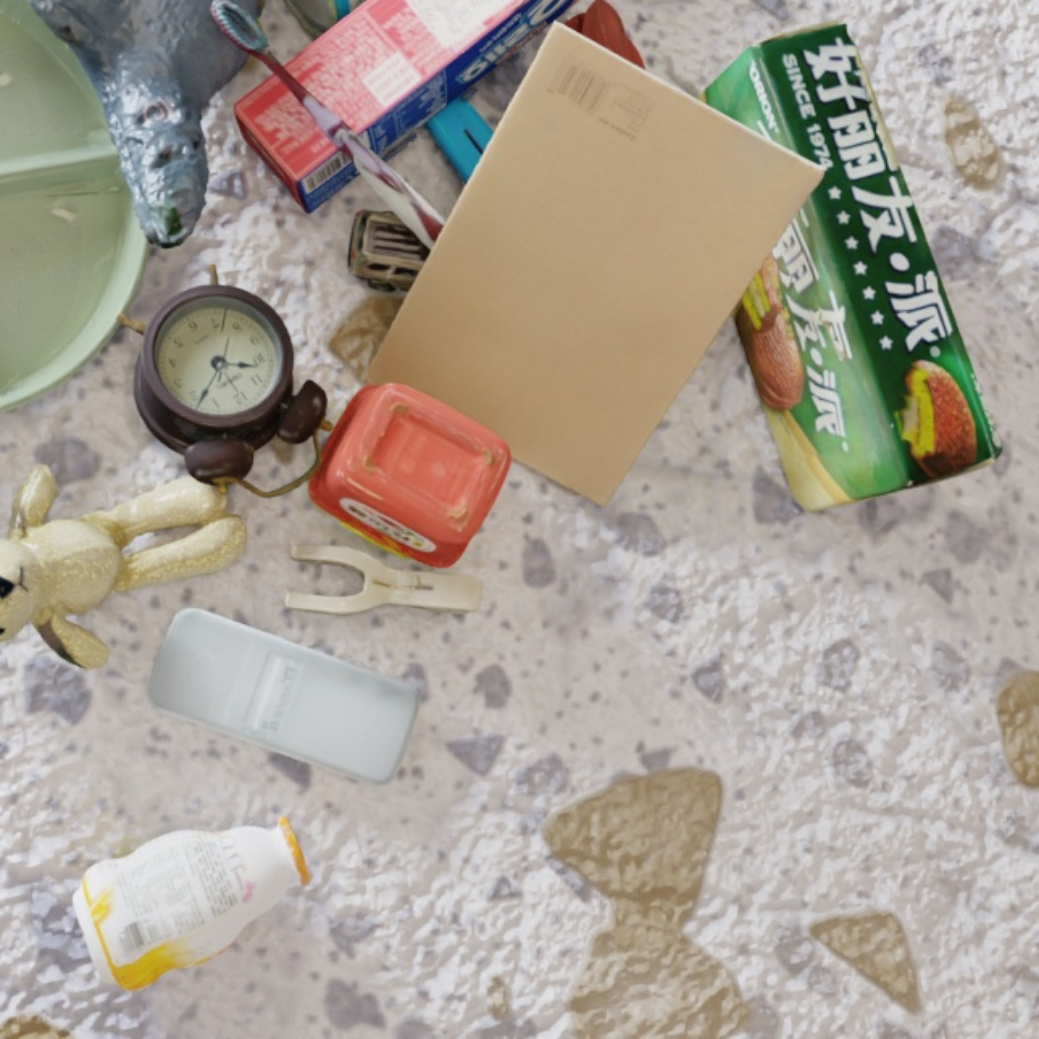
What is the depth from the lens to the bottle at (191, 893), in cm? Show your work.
Opposite edges: (84, 939), (300, 846)
Actual size across the line of sight ≈ 11.4 cm
Size in pixels = √((300 - 84)² + (939 - 846)²) = 235 px
Focal length ≈ 1480 px
Distance = focal length × actual size / size in pixels = 1480 × 11.4 / 235 = 71.8 cm
